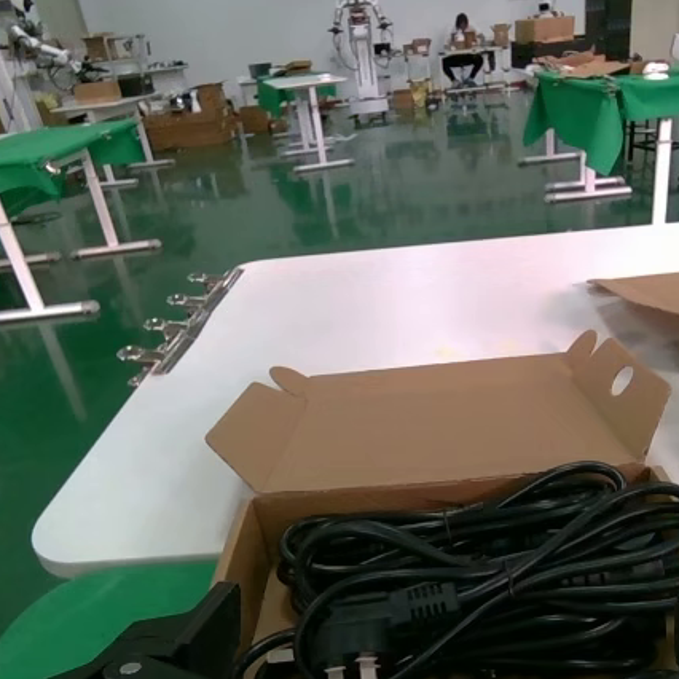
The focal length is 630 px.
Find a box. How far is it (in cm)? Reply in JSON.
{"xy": [557, 27], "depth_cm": 433.4}
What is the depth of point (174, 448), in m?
0.507
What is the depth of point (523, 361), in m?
0.579
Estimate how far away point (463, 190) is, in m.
4.337
